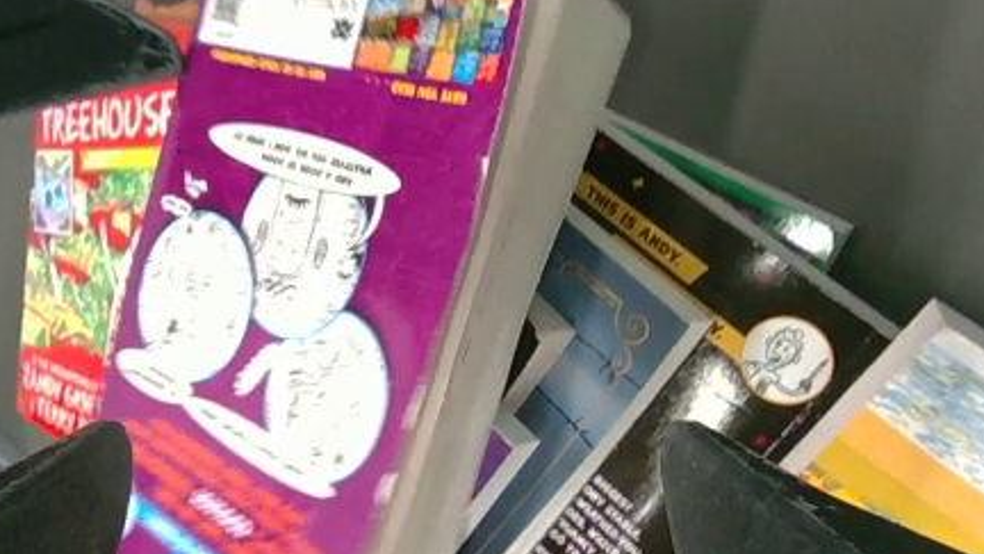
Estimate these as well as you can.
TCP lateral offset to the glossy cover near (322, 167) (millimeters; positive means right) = -21
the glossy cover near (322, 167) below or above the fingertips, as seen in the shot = above
